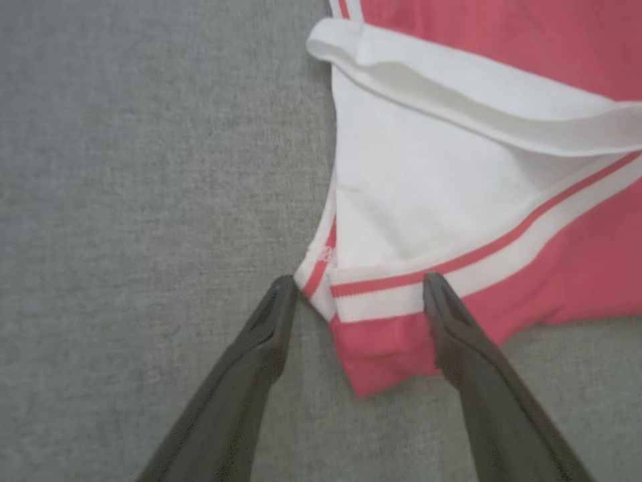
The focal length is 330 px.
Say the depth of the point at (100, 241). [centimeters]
That's 10 centimeters.

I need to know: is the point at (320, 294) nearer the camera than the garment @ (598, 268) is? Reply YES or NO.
YES

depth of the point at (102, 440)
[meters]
0.09 meters from the camera.

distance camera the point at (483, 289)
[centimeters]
11 centimeters or so.

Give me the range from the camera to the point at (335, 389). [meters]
The camera is 0.10 meters from the point at (335, 389).

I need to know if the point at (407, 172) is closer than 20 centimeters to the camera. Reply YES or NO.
YES

